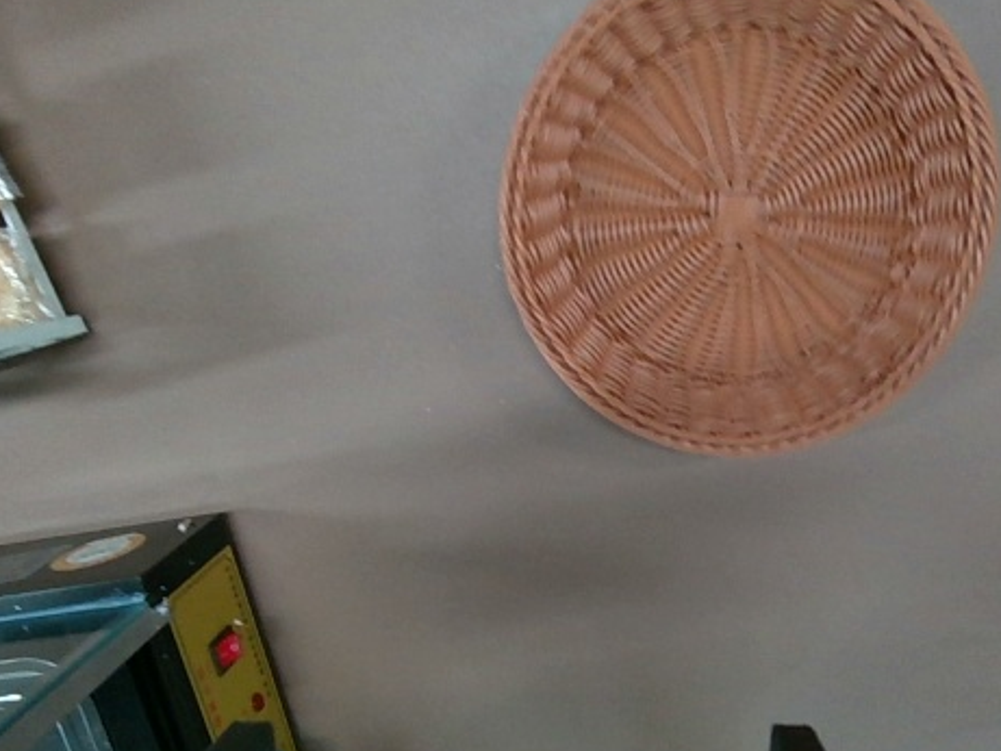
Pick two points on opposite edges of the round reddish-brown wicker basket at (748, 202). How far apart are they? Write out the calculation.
Real size ≈ 28.9 cm
Edge pixels: (502, 196), (997, 196)
Apparent size = 997 - 502 = 495 px
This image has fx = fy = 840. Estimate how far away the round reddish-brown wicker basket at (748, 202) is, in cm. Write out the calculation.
Depth = focal length · real size / apparent size = 840 · 28.9 / 495 = 49.0 cm
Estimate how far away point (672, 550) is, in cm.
62.5
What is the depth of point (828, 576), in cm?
62.5
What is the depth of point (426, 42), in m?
0.527
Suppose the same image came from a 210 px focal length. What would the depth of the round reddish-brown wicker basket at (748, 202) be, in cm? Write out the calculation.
Depth = focal length · real size / apparent size = 210 · 28.9 / 495 = 12.3 cm
